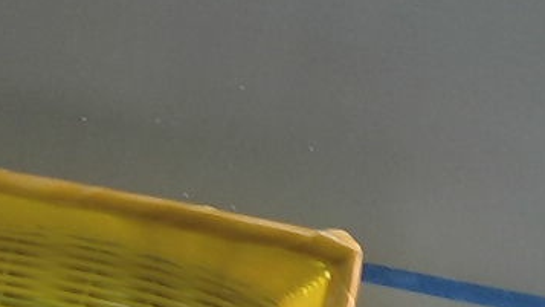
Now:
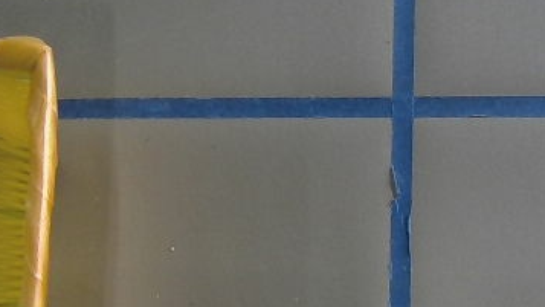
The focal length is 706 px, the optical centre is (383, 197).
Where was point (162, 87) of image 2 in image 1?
[412, 260]
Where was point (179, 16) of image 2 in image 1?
[442, 192]
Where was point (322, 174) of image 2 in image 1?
out of view
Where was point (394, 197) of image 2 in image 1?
out of view
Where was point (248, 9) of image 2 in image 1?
[512, 200]
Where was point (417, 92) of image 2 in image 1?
out of view
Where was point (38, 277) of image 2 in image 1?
out of view
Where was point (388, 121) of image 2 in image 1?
out of view
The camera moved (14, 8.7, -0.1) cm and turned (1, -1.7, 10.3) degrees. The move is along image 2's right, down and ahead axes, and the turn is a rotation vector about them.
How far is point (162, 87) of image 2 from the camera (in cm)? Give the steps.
Match in image 1: (412, 260)
Lens distortion: small
Corrected for the turn = (412, 260) rotated by (-1, 1.7, -10.3) degrees = (445, 264)
Parallax in x = 445 - 162 = 283 px
Pixels from centre = 445 - 383 = 62 px
Depth = (focal length * move right - pixels from centre * move ahead) / parallax = (706 * 14 - 62 * (-0.1)) / 283 = (9884 - (-6.2)) / 283 = 9890.2 / 283 = 34.9 cm
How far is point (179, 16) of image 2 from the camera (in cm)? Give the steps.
Match in image 1: (442, 192)
Lens distortion: small
Corrected for the turn = (442, 192) rotated by (-1, 1.7, -10.3) degrees = (462, 192)
Parallax in x = 462 - 179 = 283 px
Pixels from centre = 462 - 383 = 79 px
Depth = (focal length * move right - pixels from centre * move ahead) / parallax = (706 * 14 - 79 * (-0.1)) / 283 = (9884 - (-7.9)) / 283 = 9891.9 / 283 = 35.0 cm
